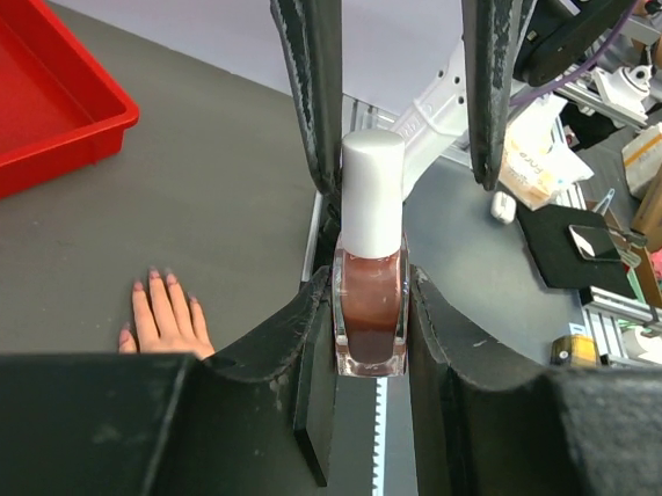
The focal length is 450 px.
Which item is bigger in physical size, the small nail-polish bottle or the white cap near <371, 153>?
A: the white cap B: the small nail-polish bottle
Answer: B
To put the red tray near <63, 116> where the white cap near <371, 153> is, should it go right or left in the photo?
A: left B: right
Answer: B
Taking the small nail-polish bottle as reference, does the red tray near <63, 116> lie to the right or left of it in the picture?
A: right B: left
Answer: B
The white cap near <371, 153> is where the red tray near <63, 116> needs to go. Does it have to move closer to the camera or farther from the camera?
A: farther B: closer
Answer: B
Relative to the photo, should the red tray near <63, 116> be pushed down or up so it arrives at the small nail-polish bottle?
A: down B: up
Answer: A
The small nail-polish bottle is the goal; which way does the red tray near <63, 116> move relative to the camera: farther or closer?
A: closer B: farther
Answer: A
